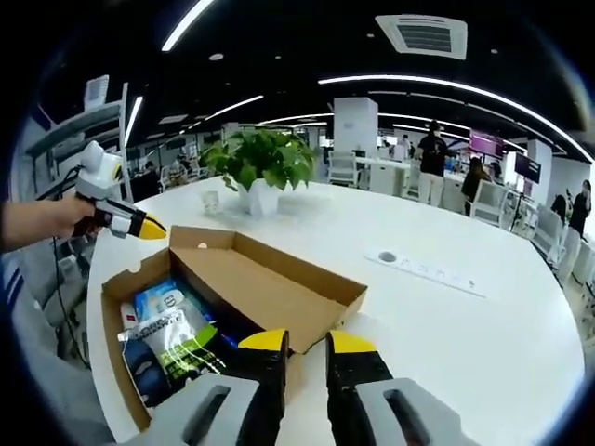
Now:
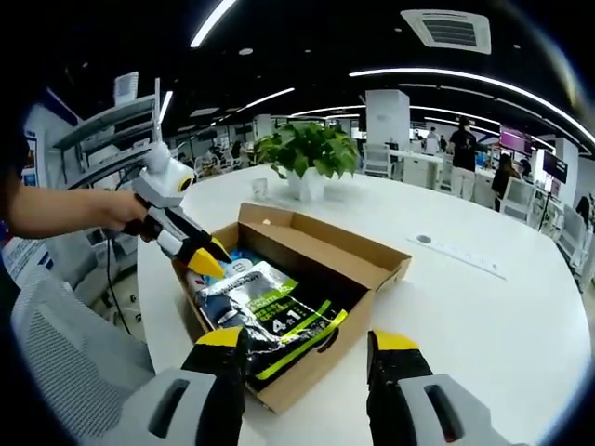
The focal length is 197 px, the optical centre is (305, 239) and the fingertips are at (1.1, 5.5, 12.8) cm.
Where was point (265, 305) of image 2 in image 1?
[179, 359]
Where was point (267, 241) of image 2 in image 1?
[192, 273]
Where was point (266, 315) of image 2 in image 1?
[178, 371]
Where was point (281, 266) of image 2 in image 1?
[208, 303]
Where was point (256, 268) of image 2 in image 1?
[178, 308]
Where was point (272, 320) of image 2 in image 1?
[185, 377]
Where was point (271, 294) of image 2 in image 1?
[187, 344]
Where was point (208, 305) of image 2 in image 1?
[127, 350]
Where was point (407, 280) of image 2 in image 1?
[364, 312]
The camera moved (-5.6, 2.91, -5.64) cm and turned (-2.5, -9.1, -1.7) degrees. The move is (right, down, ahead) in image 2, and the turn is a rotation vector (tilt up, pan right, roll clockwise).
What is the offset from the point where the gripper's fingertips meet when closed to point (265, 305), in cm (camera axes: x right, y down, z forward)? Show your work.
Same point in image 1: (179, 359)
Lens distortion: too large to triangulate
Depth by eye ≈ 21.4 cm
Right of the camera ≈ -4.7 cm
Down from the camera ≈ 7.7 cm
From the fingertips = (right, down, depth) - fingertips = (-4.7, 7.7, 21.4) - (1.1, 5.5, 12.8) = (-5.8, 2.2, 8.6) cm
Between the fingers? no
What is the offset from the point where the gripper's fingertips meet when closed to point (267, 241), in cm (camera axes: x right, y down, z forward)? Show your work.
Same point in image 1: (192, 273)
Lens distortion: too large to triangulate
Depth by eye ≈ 31.6 cm
Right of the camera ≈ -6.3 cm
Down from the camera ≈ 0.3 cm
From the fingertips = (right, down, depth) - fingertips = (-6.3, 0.3, 31.6) - (1.1, 5.5, 12.8) = (-7.4, -5.2, 18.8) cm
Between the fingers? no
